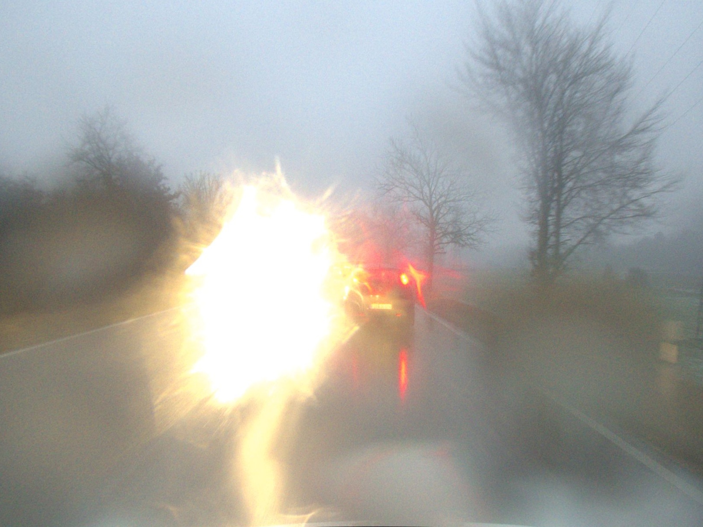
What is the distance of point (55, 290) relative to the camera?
75.2 feet

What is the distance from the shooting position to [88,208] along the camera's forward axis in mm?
31693

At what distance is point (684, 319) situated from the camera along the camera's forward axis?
743cm

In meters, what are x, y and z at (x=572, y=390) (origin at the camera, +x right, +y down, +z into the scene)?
(2.69, 1.47, 8.58)

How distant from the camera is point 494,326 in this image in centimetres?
1669

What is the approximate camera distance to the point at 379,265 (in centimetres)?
1617

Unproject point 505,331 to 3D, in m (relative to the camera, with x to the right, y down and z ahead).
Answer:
(3.39, 1.43, 15.51)

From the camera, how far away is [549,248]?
24.5 metres

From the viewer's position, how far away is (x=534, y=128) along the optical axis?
70.5ft

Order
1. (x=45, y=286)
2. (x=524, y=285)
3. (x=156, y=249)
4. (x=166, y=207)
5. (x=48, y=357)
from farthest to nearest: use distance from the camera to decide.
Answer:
(x=166, y=207) > (x=156, y=249) > (x=524, y=285) > (x=45, y=286) > (x=48, y=357)

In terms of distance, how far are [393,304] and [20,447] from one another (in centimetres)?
1062

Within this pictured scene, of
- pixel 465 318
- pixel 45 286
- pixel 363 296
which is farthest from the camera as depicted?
pixel 45 286

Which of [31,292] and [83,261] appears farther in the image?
[83,261]

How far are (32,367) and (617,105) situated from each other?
18.8 meters

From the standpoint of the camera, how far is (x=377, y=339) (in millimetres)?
15876

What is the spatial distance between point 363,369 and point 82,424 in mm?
9421

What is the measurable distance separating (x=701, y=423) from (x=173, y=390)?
5.60 m

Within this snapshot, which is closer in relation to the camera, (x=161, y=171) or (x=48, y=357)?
(x=48, y=357)

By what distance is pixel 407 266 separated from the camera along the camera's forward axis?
15937 mm

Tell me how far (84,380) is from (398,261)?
330 inches

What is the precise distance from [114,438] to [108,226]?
26712 millimetres

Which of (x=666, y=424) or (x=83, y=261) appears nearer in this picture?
(x=666, y=424)

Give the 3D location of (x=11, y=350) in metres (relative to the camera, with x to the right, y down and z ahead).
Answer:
(-5.53, 1.35, 11.71)
